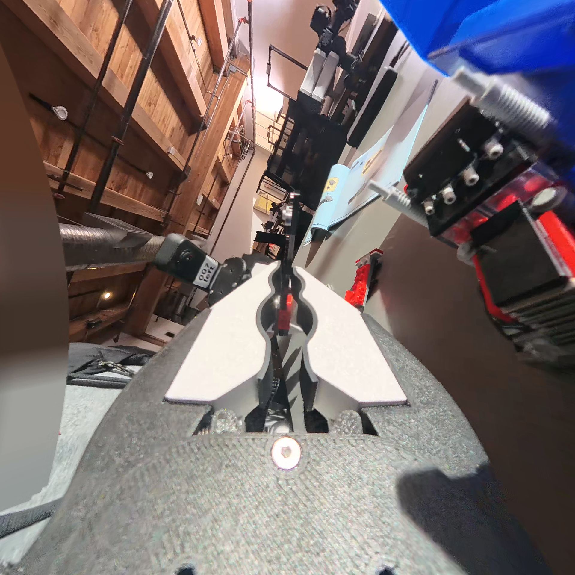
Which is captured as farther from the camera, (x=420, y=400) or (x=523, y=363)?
(x=523, y=363)

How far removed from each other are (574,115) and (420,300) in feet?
0.347

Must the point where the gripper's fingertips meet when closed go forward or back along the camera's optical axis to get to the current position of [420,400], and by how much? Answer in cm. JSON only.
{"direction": "back", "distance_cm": 8.8}

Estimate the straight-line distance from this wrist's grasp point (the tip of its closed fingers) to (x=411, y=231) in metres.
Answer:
0.111

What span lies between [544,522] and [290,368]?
27.4cm

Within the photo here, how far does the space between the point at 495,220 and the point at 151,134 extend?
190.23 inches

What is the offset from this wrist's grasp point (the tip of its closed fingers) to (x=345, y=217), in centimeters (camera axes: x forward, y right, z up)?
(21.4, 9.0, 9.2)

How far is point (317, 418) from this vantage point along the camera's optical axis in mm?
207

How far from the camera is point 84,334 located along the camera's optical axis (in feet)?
14.058

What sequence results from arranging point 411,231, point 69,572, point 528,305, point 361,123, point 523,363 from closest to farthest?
point 69,572 < point 528,305 < point 523,363 < point 411,231 < point 361,123

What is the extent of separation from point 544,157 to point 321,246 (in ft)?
1.182

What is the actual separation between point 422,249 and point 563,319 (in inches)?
4.41

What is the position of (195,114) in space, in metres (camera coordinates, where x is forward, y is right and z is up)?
(5.000, -1.909, 3.591)

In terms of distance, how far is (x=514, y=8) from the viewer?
0.093 metres

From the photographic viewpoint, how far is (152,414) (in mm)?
60

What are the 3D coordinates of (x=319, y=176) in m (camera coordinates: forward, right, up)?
(1.418, 0.191, 0.654)

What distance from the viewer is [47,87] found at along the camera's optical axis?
2.384 meters

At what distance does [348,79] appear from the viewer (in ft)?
3.752

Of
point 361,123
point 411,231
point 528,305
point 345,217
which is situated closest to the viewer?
point 528,305

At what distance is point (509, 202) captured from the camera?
7.8 cm

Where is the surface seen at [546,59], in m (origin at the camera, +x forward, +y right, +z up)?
(0.095, 0.102, 0.090)

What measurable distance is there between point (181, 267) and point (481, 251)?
0.878ft

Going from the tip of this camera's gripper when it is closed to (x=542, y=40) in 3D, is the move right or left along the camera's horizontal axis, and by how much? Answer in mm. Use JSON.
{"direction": "right", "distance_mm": 94}

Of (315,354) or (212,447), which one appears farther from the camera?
(315,354)

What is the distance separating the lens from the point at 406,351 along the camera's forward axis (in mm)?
80

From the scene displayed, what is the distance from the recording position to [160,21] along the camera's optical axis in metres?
2.654

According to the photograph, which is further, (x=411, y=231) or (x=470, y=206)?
(x=411, y=231)
